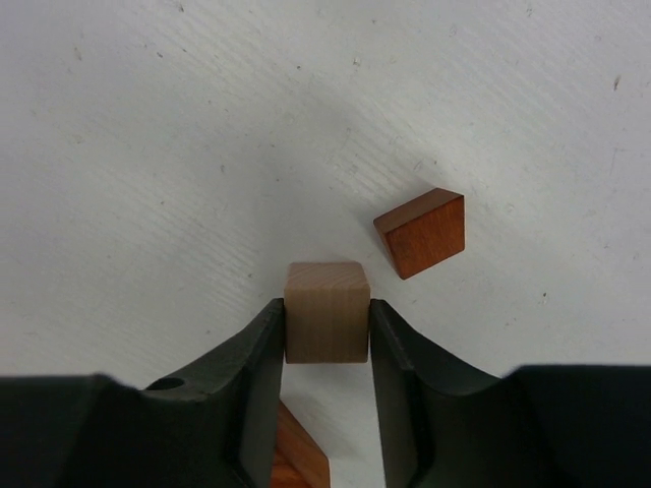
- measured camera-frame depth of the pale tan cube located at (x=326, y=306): 134 millimeters.
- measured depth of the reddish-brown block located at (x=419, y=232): 141 millimeters.
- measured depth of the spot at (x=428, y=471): 68 millimeters.
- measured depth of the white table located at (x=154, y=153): 152 millimeters.
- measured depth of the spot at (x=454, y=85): 151 millimeters.
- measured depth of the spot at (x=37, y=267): 159 millimeters.
